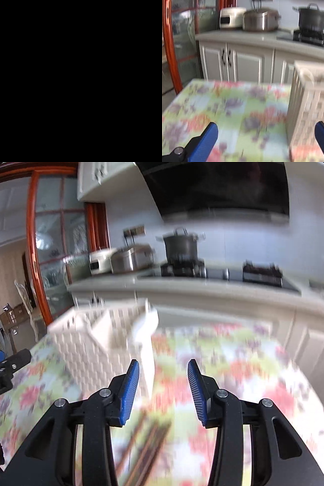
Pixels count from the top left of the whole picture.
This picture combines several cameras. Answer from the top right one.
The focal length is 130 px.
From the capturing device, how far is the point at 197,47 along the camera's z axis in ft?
4.53

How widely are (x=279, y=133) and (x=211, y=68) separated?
1019 millimetres

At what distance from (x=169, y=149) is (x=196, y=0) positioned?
4.549ft

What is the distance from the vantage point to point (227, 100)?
37.7 cm

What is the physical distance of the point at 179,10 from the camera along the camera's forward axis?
1037mm

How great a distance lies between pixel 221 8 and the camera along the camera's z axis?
138.7 centimetres

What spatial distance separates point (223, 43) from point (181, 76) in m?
0.66

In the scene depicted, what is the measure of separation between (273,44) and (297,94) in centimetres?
56.2

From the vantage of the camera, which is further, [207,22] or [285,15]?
[207,22]

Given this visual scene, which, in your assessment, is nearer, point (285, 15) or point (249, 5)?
point (285, 15)

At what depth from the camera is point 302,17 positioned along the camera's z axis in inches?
29.18

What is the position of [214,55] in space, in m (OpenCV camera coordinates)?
(-0.244, -0.215, 1.082)

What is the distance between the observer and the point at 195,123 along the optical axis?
30.0cm

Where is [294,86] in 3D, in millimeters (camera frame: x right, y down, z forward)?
(88, 10, 214)

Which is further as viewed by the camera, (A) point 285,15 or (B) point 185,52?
(B) point 185,52

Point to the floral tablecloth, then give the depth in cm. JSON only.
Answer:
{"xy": [233, 114], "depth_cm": 32.5}

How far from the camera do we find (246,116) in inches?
12.52

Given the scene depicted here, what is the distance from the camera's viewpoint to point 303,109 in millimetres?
170

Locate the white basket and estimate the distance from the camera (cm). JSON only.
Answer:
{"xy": [320, 103], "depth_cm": 16.0}
